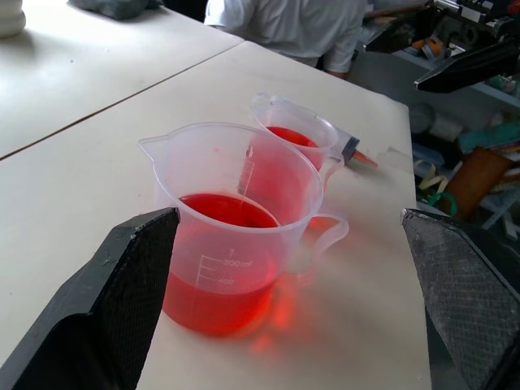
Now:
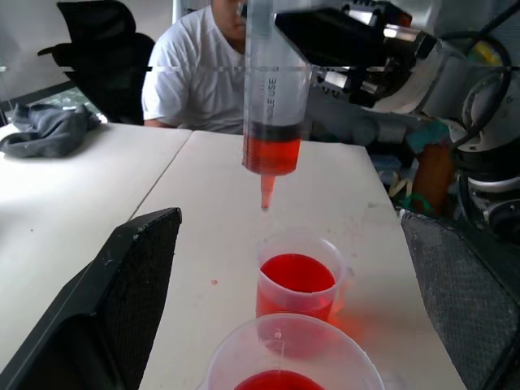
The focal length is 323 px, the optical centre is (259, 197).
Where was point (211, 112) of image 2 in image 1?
[271, 38]
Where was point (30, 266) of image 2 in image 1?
[61, 83]
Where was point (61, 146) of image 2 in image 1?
[119, 8]
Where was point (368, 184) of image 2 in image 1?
[396, 134]
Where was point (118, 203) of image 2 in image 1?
[154, 68]
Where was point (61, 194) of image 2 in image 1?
[106, 45]
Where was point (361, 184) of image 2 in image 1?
[389, 132]
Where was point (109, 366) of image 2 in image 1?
on the gripper
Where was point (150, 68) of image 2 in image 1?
out of view
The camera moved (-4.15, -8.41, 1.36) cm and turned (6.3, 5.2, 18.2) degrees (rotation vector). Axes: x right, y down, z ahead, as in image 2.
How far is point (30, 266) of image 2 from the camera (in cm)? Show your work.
In image 1: (61, 83)
Lens distortion: small
Without the rotation = (61, 83) rotated by (-6.3, -5.2, -18.2) degrees = (2, 189)
Disparity in y = 189 - 266 = -77 px
Pixels from centre = 189 - 197 = -8 px
Depth = (focal length * move down - pixels from centre * move ahead) / disparity = (323 * (-8.41) - (-8) * 1.36) / (-77) = (-2716.43 - (-10.88)) / (-77) = -2705.55 / (-77) = 35.1 cm
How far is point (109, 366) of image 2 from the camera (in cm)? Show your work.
In image 1: it moves with the camera, so can't triangulate
Estimated depth ≈ 6.0 cm
